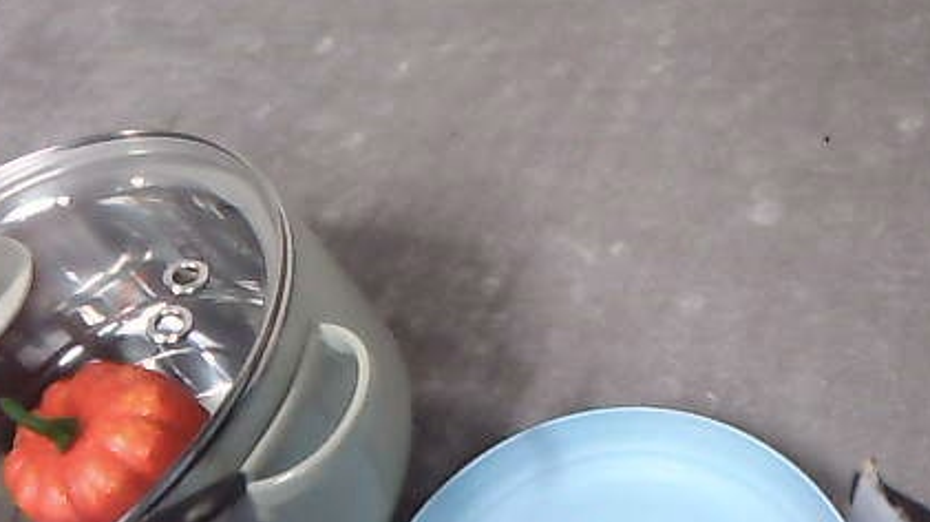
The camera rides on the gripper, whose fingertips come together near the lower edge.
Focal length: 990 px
[INFO] axial distance tip to the lid located at [133, 248]: 12.9 inches
[INFO] the lid located at [133, 248] side-to-side offset from the jaws: left by 7.6 inches
